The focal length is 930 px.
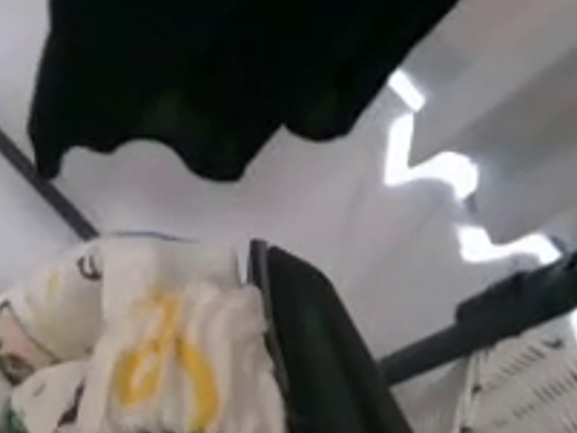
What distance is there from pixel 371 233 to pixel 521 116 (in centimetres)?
25.7

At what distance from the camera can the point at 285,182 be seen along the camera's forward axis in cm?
124.9

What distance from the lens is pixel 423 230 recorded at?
1340 millimetres

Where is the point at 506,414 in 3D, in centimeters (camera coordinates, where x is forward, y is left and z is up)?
(82.1, -18.5, -17.2)

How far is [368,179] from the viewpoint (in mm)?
1327

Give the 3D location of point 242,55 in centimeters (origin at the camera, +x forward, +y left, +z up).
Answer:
(62.1, 3.2, 10.4)

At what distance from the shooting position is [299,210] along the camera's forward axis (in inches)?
48.89

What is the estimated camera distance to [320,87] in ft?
2.176

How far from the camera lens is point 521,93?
1289mm

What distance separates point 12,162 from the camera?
104.3 cm

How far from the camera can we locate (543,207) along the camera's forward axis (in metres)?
1.353

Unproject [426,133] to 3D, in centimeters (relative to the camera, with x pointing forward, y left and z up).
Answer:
(138.4, -19.0, 11.6)

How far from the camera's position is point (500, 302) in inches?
26.13
